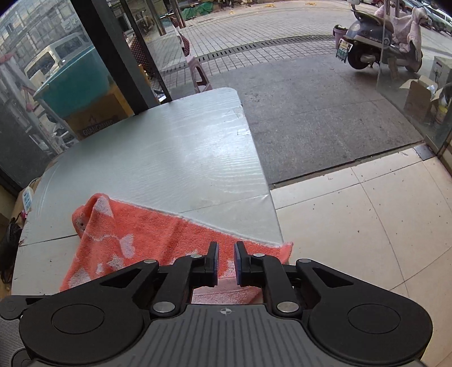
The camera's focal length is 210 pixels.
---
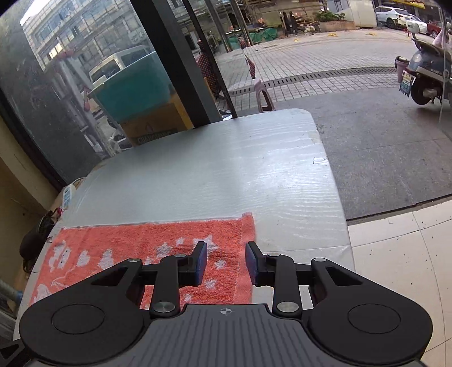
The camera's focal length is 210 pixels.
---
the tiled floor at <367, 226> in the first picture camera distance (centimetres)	88.9
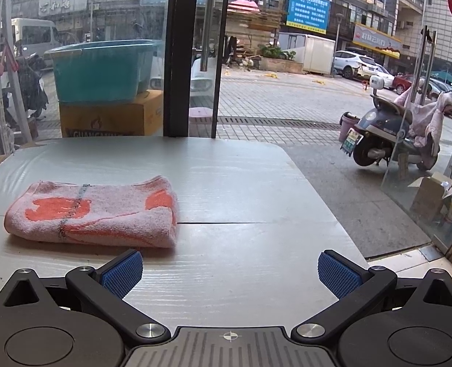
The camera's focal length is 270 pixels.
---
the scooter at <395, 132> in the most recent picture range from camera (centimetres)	220.1
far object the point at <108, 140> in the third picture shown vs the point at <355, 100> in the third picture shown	point at <355, 100> in the third picture shown
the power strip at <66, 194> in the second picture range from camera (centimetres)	58.5
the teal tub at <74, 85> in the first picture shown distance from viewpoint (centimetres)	45.5
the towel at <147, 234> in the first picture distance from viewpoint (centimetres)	29.0
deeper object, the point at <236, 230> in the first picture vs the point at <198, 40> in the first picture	point at <198, 40> in the first picture
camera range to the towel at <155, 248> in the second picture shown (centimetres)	26.5
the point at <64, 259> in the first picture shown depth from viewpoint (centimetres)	30.6
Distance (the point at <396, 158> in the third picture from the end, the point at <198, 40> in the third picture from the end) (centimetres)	438.7
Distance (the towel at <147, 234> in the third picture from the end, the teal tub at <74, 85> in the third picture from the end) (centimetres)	55.5
